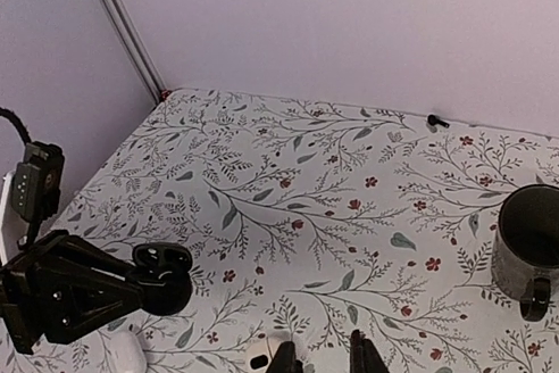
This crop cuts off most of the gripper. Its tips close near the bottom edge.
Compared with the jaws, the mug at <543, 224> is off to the right.
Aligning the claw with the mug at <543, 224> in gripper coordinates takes 8.9 in right and 4.8 in down.
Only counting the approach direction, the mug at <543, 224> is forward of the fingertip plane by 8.6 in.
